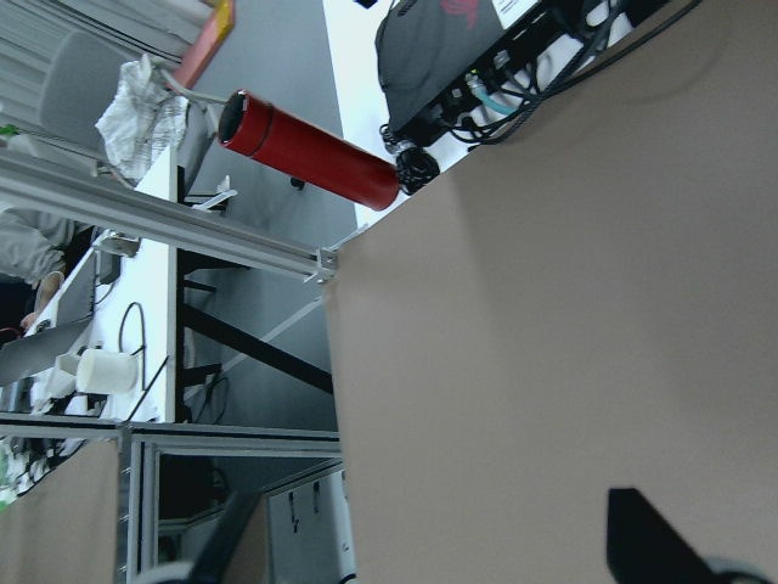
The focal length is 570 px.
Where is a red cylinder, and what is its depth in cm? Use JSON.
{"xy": [255, 128], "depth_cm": 62.7}
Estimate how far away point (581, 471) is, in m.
0.447
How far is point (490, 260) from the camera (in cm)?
56.1
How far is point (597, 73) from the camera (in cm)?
51.2
